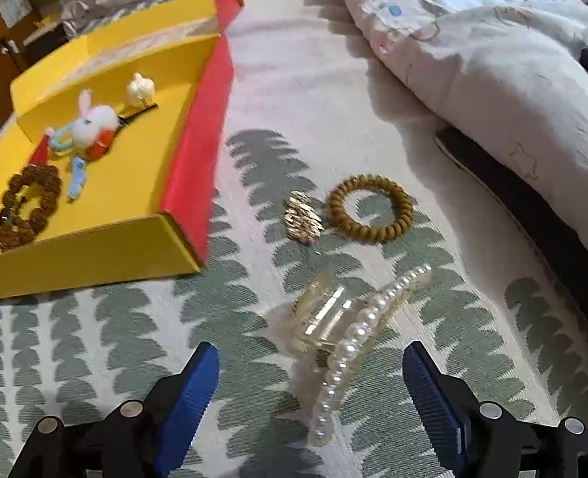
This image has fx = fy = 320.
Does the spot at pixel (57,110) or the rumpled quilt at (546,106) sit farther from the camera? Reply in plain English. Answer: It would be the spot at pixel (57,110).
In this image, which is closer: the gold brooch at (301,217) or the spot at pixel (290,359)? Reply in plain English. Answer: That would be the spot at pixel (290,359).
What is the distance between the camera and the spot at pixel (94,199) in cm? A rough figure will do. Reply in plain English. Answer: The depth is 23 cm.
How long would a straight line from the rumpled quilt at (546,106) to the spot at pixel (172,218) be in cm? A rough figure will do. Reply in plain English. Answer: It's about 24 cm.
